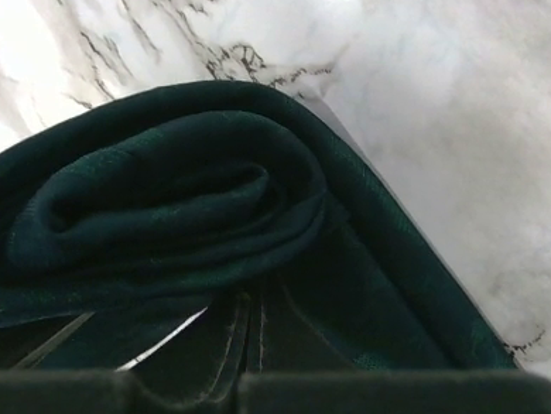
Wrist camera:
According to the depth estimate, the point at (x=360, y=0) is 115 millimeters from the camera.
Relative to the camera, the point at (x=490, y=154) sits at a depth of 114 millimeters.
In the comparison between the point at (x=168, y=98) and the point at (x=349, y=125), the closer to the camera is the point at (x=168, y=98).
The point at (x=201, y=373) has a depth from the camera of 77 millimeters.
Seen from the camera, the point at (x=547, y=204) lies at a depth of 112 millimeters.
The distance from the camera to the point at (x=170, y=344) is 91 millimeters.
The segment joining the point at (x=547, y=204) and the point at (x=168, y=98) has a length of 79 millimeters.
